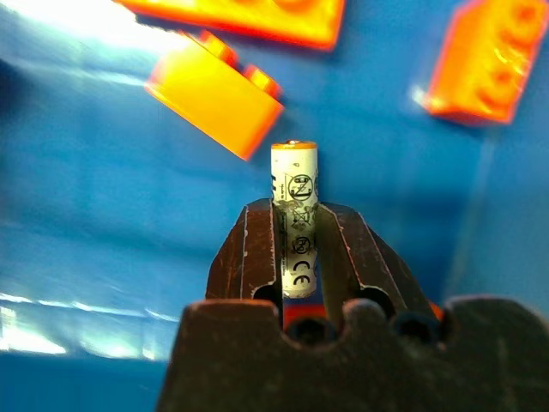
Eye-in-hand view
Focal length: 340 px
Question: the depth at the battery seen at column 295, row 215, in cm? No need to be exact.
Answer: Around 11 centimeters.

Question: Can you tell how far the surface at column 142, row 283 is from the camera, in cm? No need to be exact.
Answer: Around 13 centimeters.

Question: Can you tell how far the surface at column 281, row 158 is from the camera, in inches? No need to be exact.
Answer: Around 4 inches.

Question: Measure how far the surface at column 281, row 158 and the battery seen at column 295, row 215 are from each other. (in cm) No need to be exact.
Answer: Around 2 centimeters.

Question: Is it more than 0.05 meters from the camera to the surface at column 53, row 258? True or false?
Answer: True.

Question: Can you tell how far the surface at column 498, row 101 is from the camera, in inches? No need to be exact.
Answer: Around 4 inches.

